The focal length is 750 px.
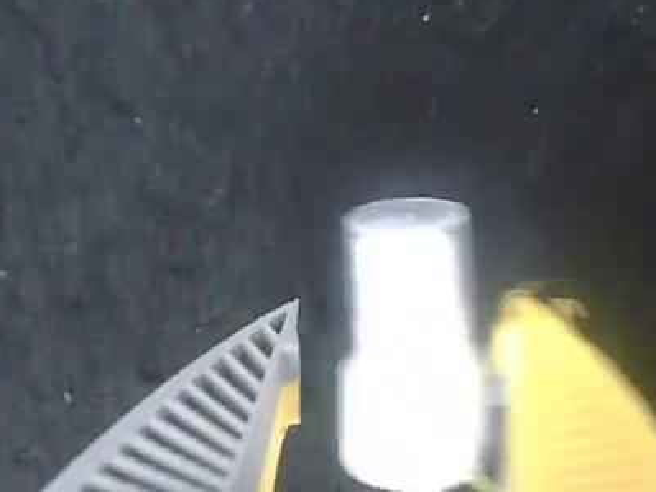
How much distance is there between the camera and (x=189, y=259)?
0.418ft

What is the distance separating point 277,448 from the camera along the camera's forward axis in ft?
0.365

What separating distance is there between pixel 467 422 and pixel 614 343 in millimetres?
40

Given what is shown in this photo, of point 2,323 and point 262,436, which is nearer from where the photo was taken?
point 262,436

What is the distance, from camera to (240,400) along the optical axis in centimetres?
10.6

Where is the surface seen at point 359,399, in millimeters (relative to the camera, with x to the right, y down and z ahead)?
(4, 21, 105)

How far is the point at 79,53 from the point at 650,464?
0.099 meters

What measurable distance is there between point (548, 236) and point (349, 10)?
49mm

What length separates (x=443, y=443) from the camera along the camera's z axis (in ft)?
0.334

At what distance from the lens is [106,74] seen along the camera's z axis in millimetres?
117

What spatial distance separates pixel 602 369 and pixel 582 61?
0.047 metres

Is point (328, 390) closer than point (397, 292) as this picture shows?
No

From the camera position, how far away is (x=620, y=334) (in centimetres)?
12.8

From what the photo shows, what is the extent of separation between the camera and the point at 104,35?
4.54 inches

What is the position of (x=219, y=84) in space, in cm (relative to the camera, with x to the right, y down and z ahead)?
(-1.7, -2.5, 11.7)

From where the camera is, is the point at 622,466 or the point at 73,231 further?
the point at 73,231

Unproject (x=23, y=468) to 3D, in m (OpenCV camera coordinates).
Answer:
(-0.055, 0.040, 0.143)

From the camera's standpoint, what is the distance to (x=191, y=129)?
120 mm

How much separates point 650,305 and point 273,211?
2.62 inches

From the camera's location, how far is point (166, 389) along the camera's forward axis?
10.8cm
